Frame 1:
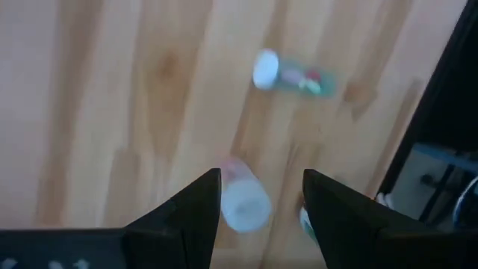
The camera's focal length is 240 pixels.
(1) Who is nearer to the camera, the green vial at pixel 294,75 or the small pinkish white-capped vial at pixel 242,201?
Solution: the small pinkish white-capped vial
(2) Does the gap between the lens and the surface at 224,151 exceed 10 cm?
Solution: yes
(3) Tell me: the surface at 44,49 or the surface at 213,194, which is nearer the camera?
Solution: the surface at 213,194
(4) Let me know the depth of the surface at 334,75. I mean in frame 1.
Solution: 21.2 cm
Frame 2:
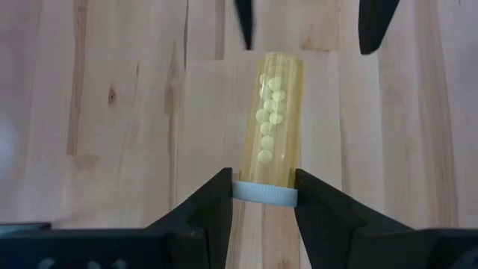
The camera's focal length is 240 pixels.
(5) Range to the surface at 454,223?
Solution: 25.6 cm
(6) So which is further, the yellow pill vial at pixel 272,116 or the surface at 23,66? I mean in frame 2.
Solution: the surface at 23,66
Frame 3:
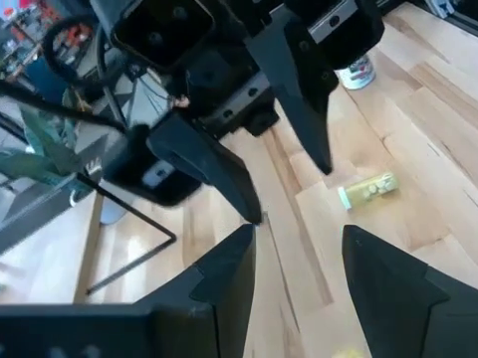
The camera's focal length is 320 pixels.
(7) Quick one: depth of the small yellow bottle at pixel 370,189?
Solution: 36.0 cm
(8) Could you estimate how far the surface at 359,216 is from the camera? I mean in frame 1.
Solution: 6.4 cm
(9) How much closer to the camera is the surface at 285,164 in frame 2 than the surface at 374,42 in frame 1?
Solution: 11.7 cm
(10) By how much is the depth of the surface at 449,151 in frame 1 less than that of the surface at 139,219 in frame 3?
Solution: 32.1 cm
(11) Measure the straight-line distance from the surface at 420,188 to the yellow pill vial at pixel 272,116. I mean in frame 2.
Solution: 24.8 cm
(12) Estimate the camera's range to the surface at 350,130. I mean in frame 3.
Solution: 44.1 cm
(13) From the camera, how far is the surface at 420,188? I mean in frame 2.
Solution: 26.0 cm
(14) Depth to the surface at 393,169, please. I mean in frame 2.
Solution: 26.3 cm
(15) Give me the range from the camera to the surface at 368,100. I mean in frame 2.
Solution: 27.1 cm
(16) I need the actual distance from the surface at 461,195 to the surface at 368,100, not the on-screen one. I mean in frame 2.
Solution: 14.2 cm
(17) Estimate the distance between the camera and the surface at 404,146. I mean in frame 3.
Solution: 37.2 cm
